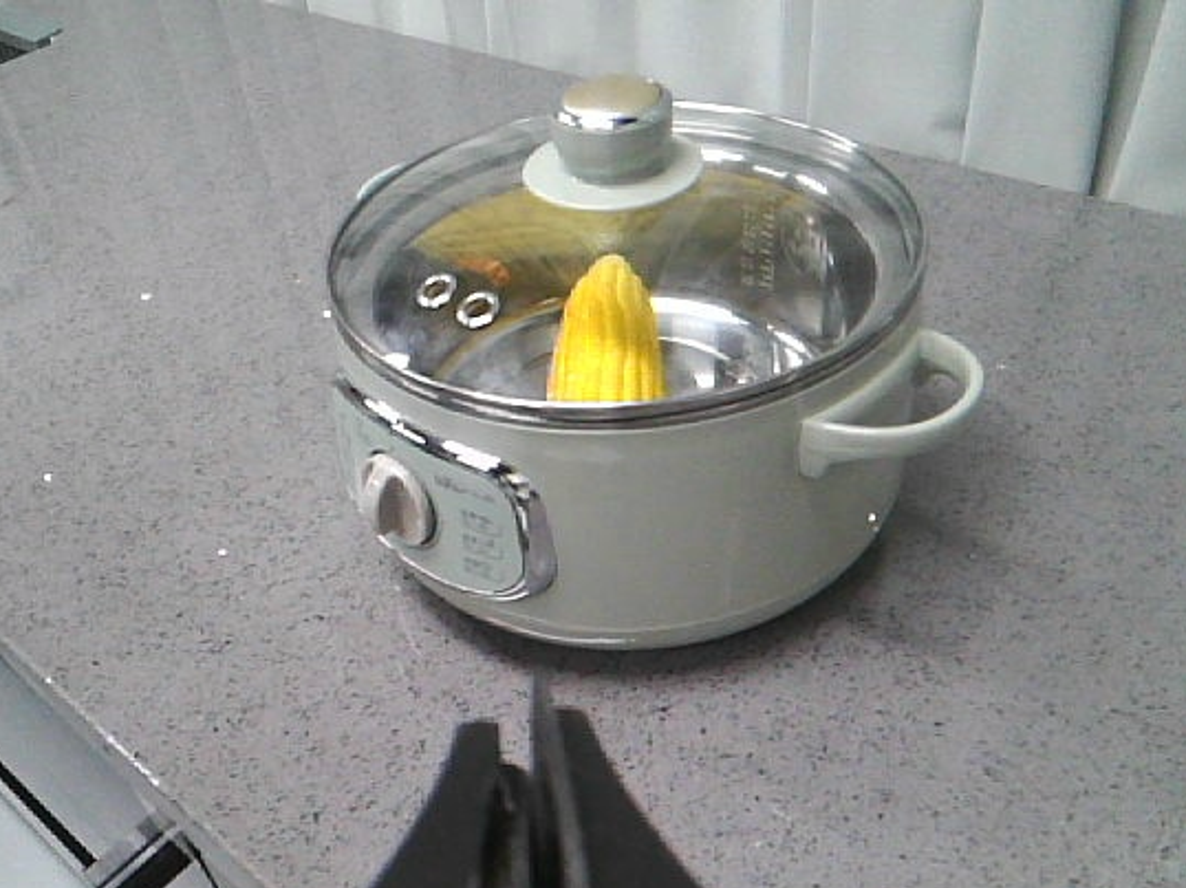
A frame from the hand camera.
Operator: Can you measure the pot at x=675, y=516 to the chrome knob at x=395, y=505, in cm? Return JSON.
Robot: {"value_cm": 10.7}
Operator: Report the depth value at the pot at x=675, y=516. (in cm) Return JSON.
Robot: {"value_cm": 38.2}
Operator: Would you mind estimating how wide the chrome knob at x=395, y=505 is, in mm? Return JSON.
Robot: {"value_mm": 40}
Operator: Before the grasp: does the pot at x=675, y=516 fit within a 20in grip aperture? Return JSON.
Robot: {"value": true}
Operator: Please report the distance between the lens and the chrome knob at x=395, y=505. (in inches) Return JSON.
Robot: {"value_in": 16.3}
